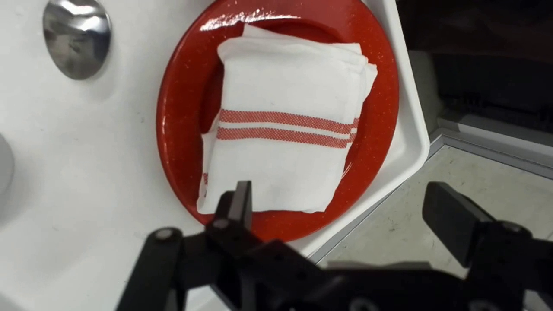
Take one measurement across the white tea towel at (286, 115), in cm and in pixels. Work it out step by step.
Real size ≈ 16.1 cm
Opposite edges: (271, 210), (300, 39)
Size in the image = √((300 − 271)² + (210 − 39)²) = 173 px
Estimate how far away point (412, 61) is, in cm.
139.9
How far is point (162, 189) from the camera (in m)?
0.30
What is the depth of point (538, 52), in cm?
84.6
